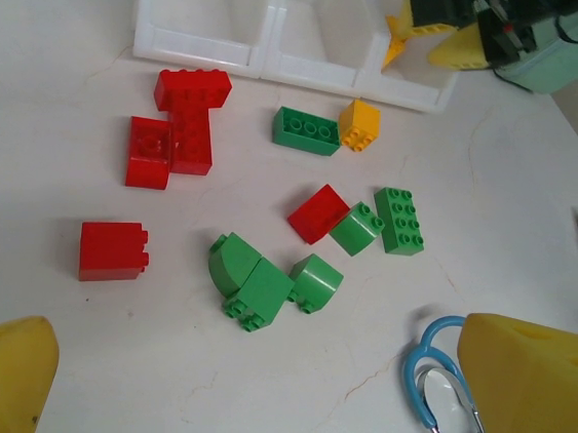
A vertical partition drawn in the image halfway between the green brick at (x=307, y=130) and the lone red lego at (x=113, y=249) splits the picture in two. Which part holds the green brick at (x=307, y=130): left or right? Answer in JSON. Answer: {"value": "right"}
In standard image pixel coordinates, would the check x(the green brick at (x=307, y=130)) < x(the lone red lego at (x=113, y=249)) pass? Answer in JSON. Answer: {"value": "no"}
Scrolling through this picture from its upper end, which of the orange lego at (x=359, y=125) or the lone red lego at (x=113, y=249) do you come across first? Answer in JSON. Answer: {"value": "the orange lego"}
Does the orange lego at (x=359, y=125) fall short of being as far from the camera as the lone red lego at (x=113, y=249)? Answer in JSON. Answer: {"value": "no"}
